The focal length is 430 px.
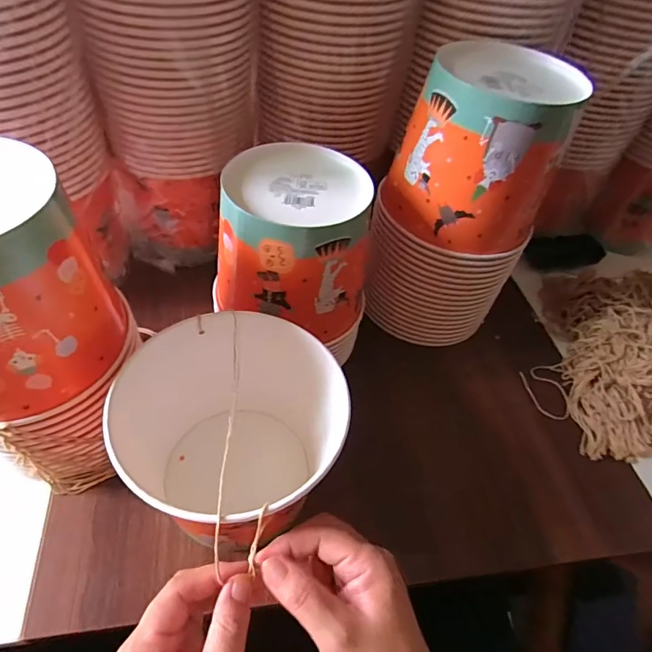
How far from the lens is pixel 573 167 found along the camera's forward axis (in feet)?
1.98

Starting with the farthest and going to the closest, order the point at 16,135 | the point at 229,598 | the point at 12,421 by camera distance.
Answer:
1. the point at 16,135
2. the point at 12,421
3. the point at 229,598

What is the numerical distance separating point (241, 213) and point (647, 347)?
1.518ft

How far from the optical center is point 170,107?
1.332ft

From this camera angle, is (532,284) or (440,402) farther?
(532,284)

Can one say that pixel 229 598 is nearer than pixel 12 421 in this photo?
Yes

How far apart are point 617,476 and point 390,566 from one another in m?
0.32

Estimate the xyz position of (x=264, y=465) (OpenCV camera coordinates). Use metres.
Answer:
(-0.059, 0.135, 0.404)

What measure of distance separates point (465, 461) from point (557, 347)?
0.22 metres

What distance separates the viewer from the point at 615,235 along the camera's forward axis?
0.71 m

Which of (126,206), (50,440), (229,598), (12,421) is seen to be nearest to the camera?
(229,598)

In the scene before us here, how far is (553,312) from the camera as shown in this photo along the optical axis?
614 mm

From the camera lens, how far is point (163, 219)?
52.9cm

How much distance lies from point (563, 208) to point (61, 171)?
651 mm

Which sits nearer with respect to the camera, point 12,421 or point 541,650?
point 12,421

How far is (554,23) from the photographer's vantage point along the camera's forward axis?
17.32 inches

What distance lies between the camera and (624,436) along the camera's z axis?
46.5 cm

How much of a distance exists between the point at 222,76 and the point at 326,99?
11.0 centimetres

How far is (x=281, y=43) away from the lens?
0.45 metres

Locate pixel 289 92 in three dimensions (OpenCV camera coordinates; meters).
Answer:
(-0.040, -0.243, 0.472)

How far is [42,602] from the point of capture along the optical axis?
301mm

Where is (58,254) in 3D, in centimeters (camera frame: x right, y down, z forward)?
(-17.0, -4.5, 27.0)

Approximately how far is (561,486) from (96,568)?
43.2 centimetres
